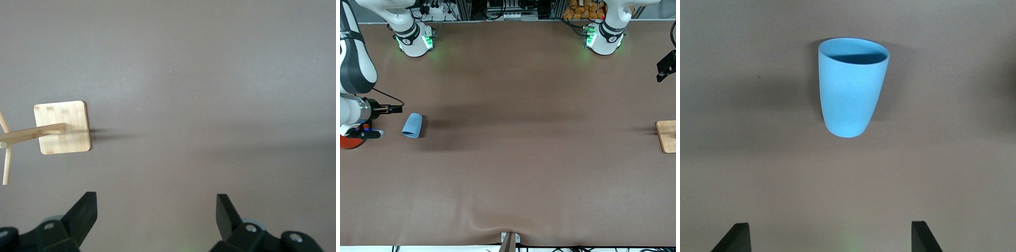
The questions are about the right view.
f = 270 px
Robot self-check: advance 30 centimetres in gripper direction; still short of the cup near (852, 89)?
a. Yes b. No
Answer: b
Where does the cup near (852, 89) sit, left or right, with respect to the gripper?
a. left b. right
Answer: b
